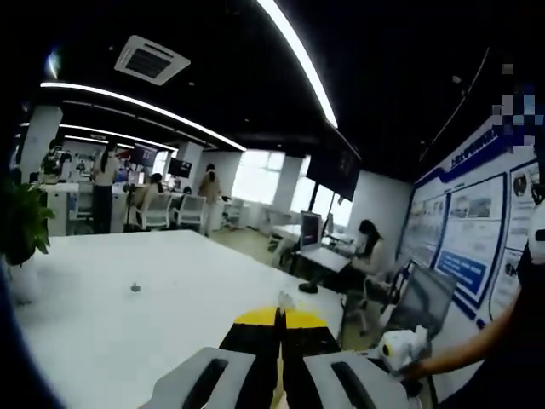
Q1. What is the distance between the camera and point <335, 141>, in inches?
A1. Point <335, 141> lies at roughly 35.8 inches from the camera.

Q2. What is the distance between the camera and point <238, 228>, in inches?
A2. Point <238, 228> lies at roughly 199.1 inches from the camera.

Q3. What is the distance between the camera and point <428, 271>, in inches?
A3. Point <428, 271> lies at roughly 38.8 inches from the camera.

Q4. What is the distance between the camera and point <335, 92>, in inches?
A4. Point <335, 92> lies at roughly 75.8 inches from the camera.

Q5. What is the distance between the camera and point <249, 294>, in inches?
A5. Point <249, 294> lies at roughly 25.7 inches from the camera.

